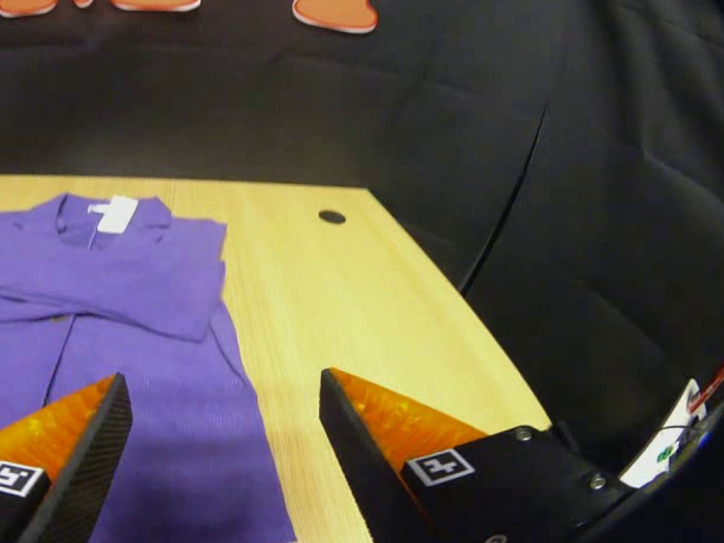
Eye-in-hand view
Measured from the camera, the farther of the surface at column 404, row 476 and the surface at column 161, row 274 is the surface at column 161, row 274.
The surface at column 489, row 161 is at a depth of 33.8 inches.
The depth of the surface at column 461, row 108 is 29.8 inches.
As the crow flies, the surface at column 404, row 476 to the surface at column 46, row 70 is 29.2 inches.
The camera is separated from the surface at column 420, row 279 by 24.6 inches.
